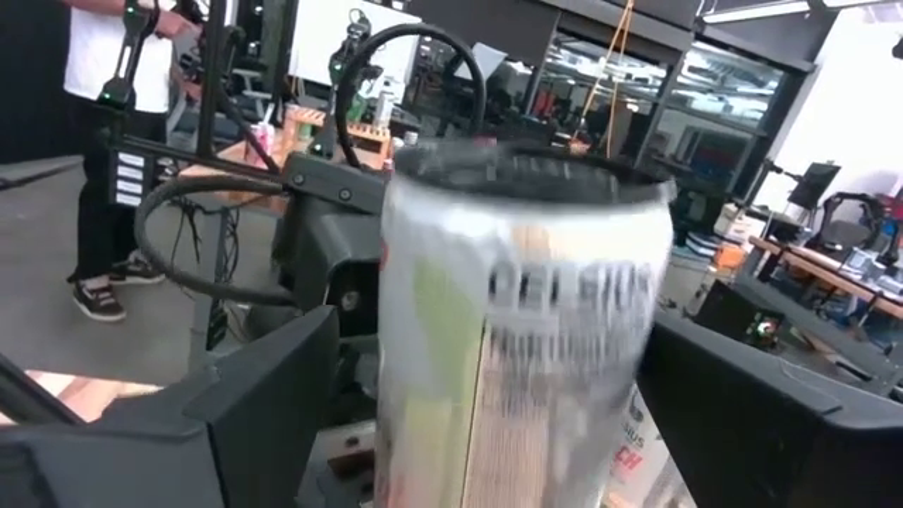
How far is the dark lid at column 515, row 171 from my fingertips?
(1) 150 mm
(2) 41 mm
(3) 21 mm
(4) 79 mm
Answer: 2
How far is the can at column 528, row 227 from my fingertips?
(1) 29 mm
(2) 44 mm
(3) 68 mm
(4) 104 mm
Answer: 2
